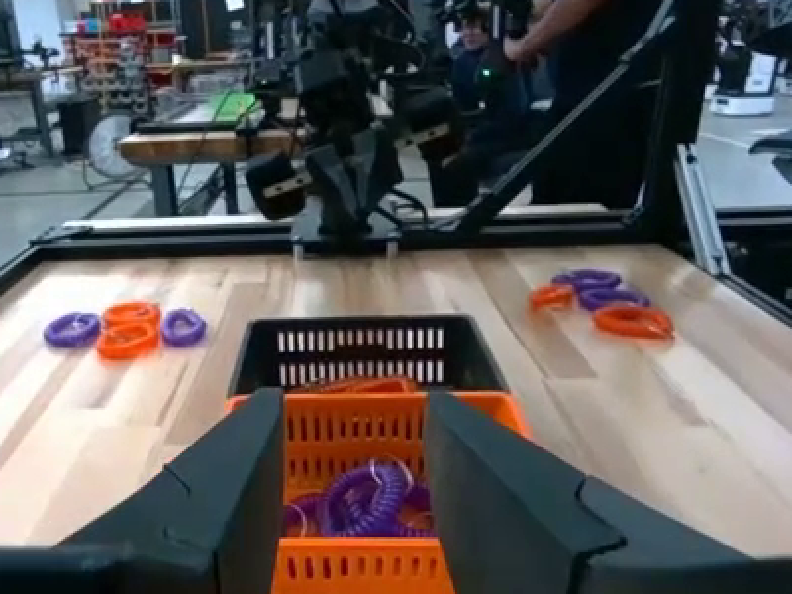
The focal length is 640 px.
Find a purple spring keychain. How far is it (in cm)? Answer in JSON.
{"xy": [72, 333], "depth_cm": 58.1}
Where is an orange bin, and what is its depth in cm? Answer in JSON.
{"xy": [353, 581], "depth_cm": 26.8}
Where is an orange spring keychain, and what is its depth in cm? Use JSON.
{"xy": [129, 313], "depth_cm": 62.0}
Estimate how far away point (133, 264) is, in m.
0.794
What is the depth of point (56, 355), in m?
0.551
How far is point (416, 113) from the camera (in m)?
0.556
